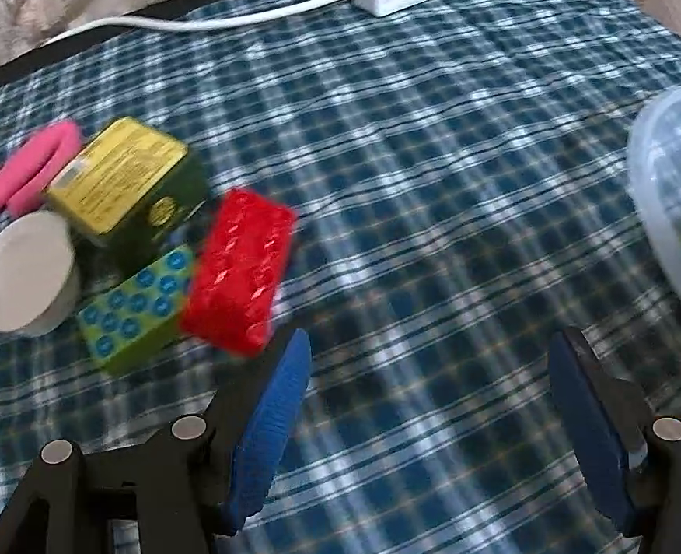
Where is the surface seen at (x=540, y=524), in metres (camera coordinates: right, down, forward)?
(0.065, 0.090, 0.142)

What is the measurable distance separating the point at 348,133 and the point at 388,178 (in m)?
0.041

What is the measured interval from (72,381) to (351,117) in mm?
202

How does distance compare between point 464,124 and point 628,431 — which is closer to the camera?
point 628,431

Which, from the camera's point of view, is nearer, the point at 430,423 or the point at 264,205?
the point at 430,423

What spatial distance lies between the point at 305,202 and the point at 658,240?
0.528ft

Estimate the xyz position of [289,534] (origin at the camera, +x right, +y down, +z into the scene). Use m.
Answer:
(-0.021, 0.090, 0.150)

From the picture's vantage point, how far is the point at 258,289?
0.178 meters

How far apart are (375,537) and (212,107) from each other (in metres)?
0.247

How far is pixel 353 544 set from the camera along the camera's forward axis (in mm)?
147

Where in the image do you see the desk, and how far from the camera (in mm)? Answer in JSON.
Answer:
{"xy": [425, 179], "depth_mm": 231}

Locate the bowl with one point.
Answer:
(658, 161)

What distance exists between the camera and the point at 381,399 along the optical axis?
0.571 ft

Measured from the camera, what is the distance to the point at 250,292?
0.582 feet

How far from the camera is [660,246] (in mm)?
161

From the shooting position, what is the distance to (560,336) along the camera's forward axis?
105 mm

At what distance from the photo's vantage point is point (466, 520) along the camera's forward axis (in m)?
0.147

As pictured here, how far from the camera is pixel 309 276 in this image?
0.204 meters
